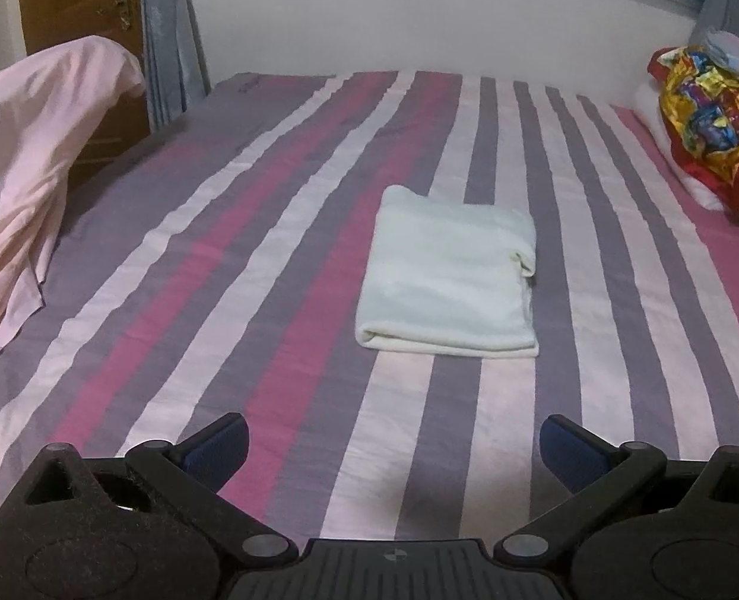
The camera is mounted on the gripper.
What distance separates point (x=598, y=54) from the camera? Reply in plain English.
Close to 108.4 cm.

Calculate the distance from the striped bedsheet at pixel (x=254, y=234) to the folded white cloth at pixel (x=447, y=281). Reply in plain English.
Looks like 28.9 cm.

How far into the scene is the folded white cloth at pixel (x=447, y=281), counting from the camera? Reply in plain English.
About 48.5 cm.

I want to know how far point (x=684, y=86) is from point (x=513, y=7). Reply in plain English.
approx 58.4 cm

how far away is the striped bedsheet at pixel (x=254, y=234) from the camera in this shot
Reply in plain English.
61.2 cm, roughly.

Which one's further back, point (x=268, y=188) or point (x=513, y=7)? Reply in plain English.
It's point (x=513, y=7).

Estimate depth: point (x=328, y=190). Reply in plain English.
It's about 69.5 cm away.

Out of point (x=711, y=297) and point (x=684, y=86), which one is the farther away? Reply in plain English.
I think point (x=684, y=86).

